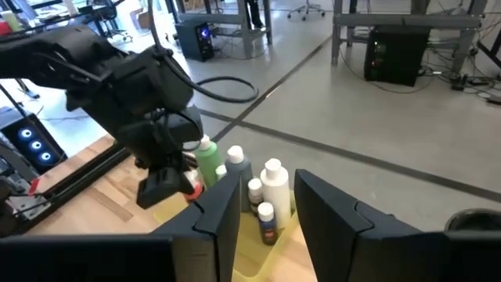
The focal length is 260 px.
> Self-check: in my camera frame, up or down to aim at the yellow tray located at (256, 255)?
a) down
b) up
a
> Which way is the bottle located at (274, 173) from the gripper, left or right?
a) right
b) left
a
> fingertips to the yellow tray, forward component along the tool axis only?
a) 23 inches
b) 49 inches
c) 11 inches
d) 102 inches
c
